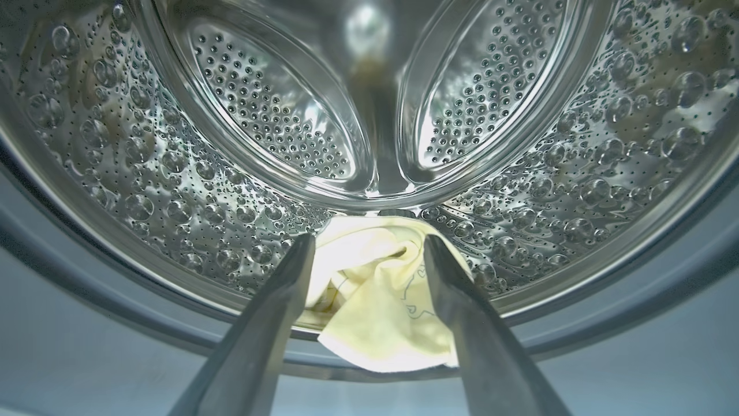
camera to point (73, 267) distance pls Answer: It's roughly 14.5cm from the lens.
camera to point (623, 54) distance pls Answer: It's roughly 24.8cm from the lens.
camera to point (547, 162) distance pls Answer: It's roughly 30.6cm from the lens.
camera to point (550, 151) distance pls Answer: It's roughly 30.6cm from the lens.
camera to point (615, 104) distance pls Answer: It's roughly 25.7cm from the lens.
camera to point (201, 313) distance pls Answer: It's roughly 19.1cm from the lens.
